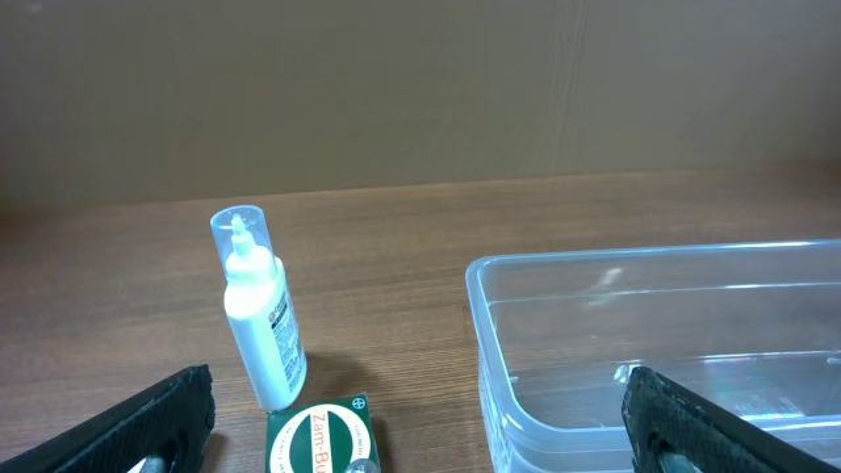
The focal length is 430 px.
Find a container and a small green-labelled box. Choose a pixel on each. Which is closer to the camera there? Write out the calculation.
Container: pixel (719, 313), depth: about 30.3 cm
Small green-labelled box: pixel (319, 432), depth: about 24.5 cm
Compare the depths: 24.5 < 30.3
Closer: small green-labelled box
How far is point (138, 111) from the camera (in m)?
0.530
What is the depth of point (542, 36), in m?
0.534
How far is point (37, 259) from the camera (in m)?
0.475
